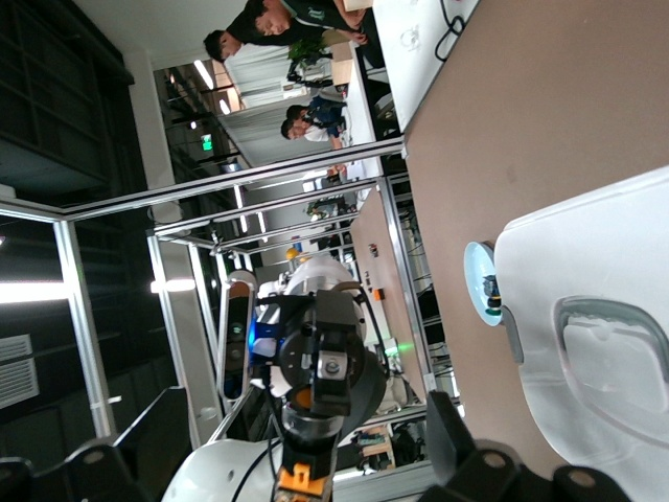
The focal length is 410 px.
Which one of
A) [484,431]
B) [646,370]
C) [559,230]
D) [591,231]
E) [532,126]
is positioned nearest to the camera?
[646,370]

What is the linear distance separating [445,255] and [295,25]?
2.23m

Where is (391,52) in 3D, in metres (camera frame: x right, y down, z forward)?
(0.174, -0.640, 1.289)

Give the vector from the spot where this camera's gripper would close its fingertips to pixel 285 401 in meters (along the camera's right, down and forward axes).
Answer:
(-0.034, 0.069, 0.187)

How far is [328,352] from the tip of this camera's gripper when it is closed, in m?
0.14

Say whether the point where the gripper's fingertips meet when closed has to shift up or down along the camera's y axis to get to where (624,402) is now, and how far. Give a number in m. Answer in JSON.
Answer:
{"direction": "down", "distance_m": 0.044}

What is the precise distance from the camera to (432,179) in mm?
1142

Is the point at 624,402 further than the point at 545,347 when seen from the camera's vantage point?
No

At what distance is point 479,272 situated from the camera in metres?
0.89

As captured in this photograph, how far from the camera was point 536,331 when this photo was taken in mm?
381

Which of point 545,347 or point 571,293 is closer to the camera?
point 571,293

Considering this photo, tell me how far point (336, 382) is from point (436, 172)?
0.90m

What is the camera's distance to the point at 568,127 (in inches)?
20.32

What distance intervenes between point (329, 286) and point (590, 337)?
0.871 feet

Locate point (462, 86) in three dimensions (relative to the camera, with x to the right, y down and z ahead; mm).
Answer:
(253, -335, 812)

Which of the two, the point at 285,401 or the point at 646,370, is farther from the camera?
the point at 285,401

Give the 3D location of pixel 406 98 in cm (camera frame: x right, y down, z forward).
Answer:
(21.1, -47.0, 123.4)

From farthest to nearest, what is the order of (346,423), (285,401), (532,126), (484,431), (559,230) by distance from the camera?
(484,431) > (532,126) > (346,423) > (285,401) > (559,230)

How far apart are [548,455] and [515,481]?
2.727 feet

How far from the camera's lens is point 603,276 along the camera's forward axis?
0.27 metres

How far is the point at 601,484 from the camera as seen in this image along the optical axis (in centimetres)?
9.3

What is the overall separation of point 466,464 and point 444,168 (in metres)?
0.99

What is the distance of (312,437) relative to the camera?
346mm

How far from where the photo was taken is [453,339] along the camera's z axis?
50.52 inches

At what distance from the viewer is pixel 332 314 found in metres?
0.33

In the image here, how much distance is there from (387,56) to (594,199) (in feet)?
4.08

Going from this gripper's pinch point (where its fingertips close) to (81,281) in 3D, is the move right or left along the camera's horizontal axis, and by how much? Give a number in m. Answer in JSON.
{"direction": "left", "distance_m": 0.851}
